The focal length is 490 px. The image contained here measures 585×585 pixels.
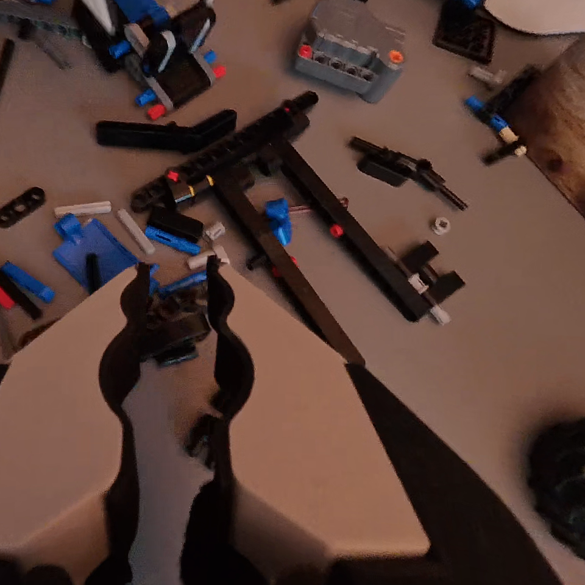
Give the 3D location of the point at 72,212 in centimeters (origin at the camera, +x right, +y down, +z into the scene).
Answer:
(-9.2, -3.3, 19.0)

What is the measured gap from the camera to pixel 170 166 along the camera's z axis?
0.22 metres

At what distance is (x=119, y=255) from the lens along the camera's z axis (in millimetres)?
193

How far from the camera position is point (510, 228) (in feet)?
0.88

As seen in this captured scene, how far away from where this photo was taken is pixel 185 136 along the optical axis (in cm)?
21.2

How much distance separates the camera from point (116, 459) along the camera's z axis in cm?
6.9

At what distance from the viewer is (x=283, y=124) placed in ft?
0.75

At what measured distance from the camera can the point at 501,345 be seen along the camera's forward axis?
240 mm

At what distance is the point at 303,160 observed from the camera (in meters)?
0.22

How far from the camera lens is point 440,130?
0.909 ft

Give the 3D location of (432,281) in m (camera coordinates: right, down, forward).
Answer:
(0.056, -0.004, 0.234)
